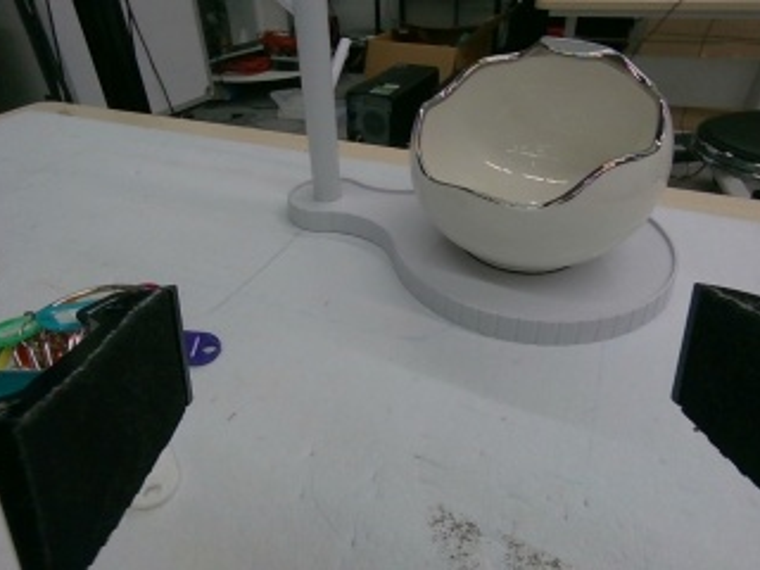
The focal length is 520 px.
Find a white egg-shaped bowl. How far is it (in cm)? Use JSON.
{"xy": [540, 141], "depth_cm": 31.6}
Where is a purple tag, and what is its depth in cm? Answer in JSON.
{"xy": [203, 343], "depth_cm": 26.6}
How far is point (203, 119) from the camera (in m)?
2.501
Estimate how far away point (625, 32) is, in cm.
183.3
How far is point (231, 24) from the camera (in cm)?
267.6
